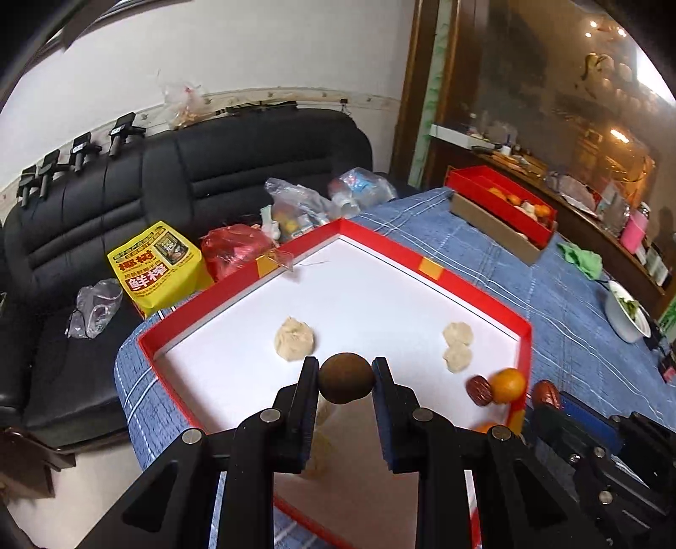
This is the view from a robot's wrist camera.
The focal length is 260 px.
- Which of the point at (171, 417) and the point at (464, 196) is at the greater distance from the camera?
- the point at (464, 196)
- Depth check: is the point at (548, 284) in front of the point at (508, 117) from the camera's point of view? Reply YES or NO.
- YES
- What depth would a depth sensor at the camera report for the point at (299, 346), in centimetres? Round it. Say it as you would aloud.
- eighteen centimetres
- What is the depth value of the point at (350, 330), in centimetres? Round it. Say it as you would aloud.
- twenty-two centimetres
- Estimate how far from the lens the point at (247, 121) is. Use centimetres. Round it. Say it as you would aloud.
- eighty-four centimetres
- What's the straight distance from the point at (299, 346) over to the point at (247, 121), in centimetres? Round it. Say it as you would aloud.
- one hundred seven centimetres
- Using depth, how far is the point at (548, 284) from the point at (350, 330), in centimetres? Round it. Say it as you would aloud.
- thirty-seven centimetres
